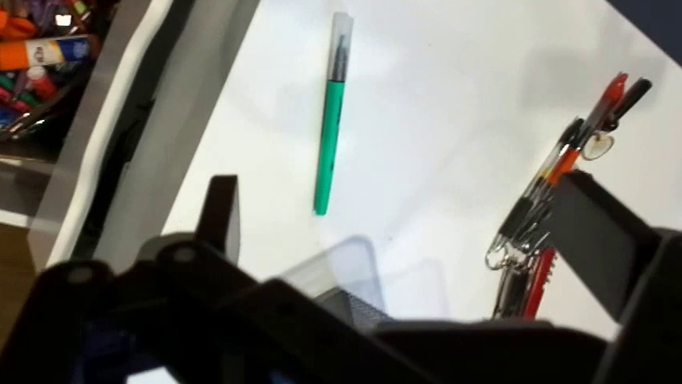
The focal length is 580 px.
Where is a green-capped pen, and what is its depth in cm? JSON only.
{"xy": [340, 21], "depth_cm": 37.9}
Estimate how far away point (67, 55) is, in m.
0.59
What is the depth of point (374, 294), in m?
0.45
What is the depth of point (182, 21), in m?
0.56
